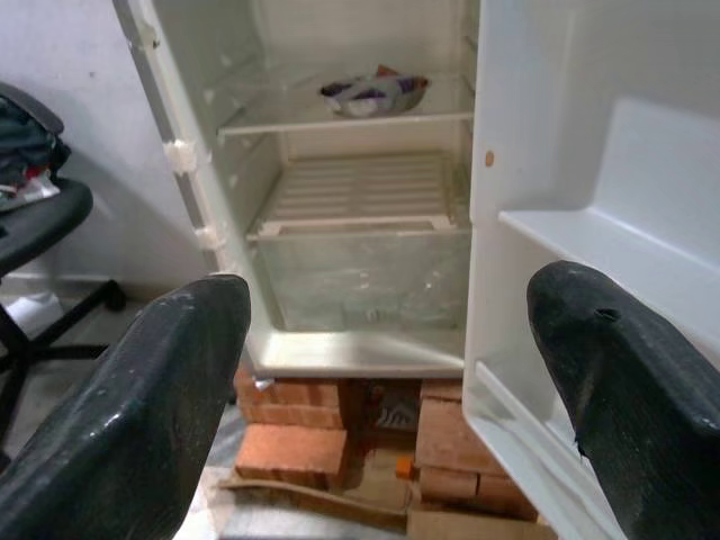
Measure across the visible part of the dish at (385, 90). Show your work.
Real span ≈ 15.4 cm
Edge pixels: (329, 105), (429, 80)
Span in the image = √((429 − 329)² + (105 − 80)²) = 103 px
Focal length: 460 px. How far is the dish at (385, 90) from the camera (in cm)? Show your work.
Depth = focal length × real span ÷ span in the image = 460 × 15.4 ÷ 103 = 68.8 cm
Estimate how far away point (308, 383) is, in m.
0.85
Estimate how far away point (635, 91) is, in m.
0.35
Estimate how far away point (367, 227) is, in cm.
72.4
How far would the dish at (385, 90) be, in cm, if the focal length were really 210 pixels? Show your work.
Depth = focal length × real span ÷ span in the image = 210 × 15.4 ÷ 103 = 31.4 cm
